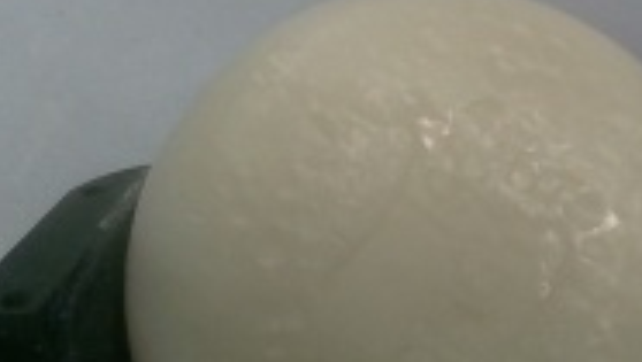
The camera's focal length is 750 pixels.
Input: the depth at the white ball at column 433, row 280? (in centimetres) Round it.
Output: Around 7 cm
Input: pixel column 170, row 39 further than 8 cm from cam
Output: Yes
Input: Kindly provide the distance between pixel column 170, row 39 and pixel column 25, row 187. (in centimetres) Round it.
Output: Around 3 cm
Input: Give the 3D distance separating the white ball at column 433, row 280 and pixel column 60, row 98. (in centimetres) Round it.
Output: Around 7 cm
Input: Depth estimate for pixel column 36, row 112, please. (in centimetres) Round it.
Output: Around 11 cm
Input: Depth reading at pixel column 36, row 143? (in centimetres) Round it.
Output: Around 11 cm
